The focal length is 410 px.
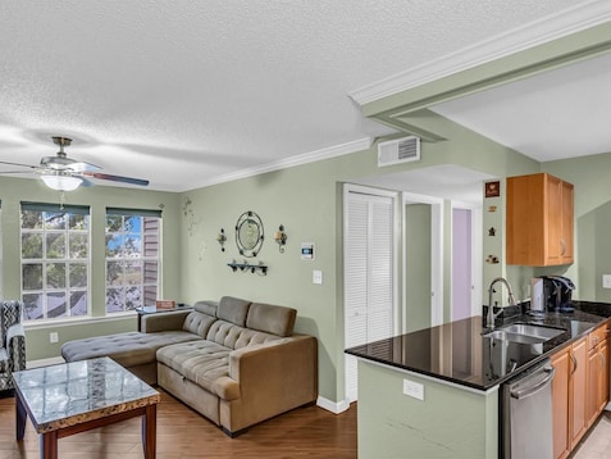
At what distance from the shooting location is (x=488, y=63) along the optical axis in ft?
5.98

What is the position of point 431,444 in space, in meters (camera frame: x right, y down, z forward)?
(0.66, 1.12, 2.11)

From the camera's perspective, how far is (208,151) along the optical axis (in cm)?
401

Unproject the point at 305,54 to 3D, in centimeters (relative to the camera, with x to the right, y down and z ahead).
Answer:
(0, -82, 194)

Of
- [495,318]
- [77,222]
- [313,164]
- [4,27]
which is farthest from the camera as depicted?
[77,222]

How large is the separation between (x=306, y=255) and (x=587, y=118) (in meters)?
2.61

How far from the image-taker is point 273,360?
364 centimetres

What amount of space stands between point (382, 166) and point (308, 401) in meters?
2.30

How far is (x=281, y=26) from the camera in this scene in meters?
1.70

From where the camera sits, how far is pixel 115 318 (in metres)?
5.93

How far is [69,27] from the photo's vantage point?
1797mm

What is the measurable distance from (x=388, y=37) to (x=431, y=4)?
0.27 m

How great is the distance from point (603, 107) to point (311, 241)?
8.52 feet

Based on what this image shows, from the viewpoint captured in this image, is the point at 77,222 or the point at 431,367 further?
the point at 77,222

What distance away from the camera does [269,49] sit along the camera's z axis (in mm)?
1906

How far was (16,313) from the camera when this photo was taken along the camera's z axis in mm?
4921

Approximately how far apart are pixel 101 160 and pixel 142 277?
7.71ft

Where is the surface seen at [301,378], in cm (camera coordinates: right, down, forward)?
(-3, 139, 385)

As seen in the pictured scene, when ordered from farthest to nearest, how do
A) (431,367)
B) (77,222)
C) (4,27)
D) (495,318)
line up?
(77,222) → (495,318) → (431,367) → (4,27)

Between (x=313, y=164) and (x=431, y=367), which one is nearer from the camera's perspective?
(x=431, y=367)

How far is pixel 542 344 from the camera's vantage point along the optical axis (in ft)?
8.20

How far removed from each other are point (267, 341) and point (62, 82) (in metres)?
2.62

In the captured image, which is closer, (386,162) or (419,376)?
(419,376)
